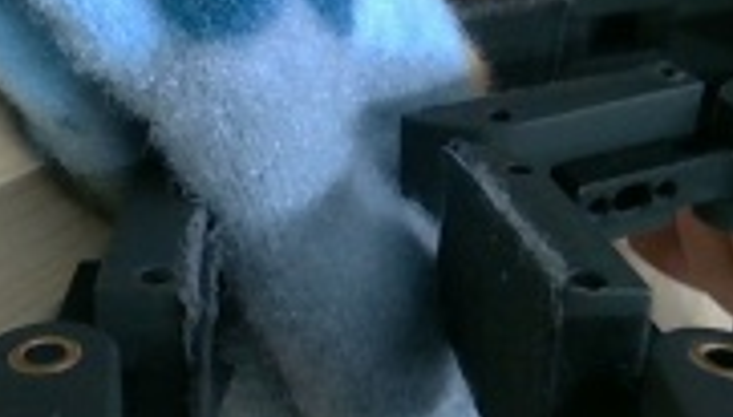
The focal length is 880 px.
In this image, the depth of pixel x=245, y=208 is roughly 3 in.
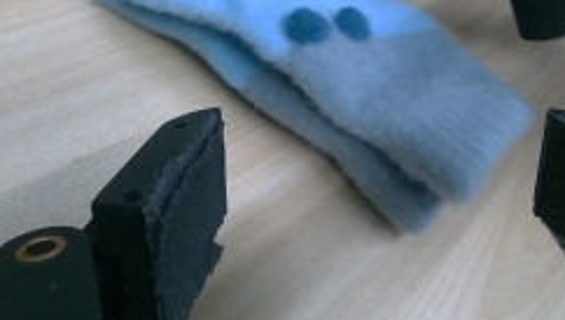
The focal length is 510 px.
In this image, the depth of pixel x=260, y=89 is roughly 6 in.
